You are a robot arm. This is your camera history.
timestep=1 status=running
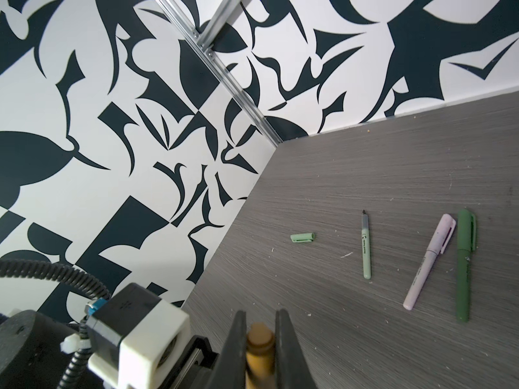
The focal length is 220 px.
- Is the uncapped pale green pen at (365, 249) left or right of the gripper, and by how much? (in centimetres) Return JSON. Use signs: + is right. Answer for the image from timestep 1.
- {"right_cm": 17.9}
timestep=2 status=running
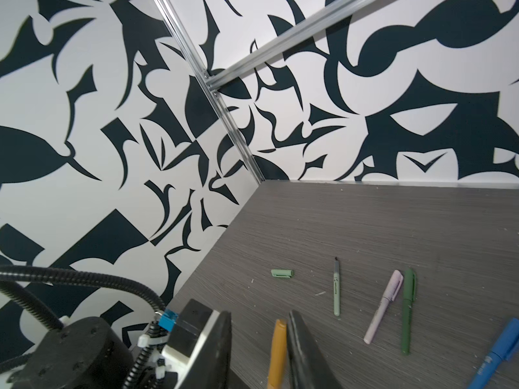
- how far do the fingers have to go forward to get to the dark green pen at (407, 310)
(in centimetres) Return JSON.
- {"estimate_cm": 18.1}
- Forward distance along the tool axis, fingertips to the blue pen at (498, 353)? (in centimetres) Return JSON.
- {"estimate_cm": 10.3}
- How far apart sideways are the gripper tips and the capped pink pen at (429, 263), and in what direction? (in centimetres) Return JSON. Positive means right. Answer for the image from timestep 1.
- {"right_cm": 22.9}
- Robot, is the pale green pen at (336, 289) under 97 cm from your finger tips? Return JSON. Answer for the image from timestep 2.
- {"estimate": true}
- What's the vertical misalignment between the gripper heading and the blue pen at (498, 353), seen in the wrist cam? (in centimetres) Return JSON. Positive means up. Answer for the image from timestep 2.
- {"up_cm": -21.1}
